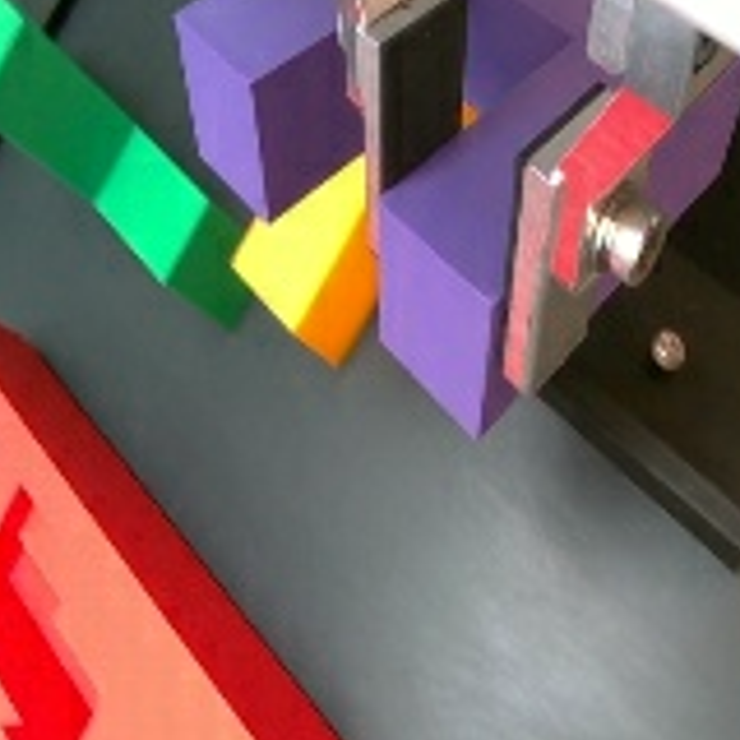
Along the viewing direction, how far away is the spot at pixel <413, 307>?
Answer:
15.7 cm
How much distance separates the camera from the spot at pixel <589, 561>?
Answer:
24.2 cm
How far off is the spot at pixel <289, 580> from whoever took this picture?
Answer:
28.7 cm
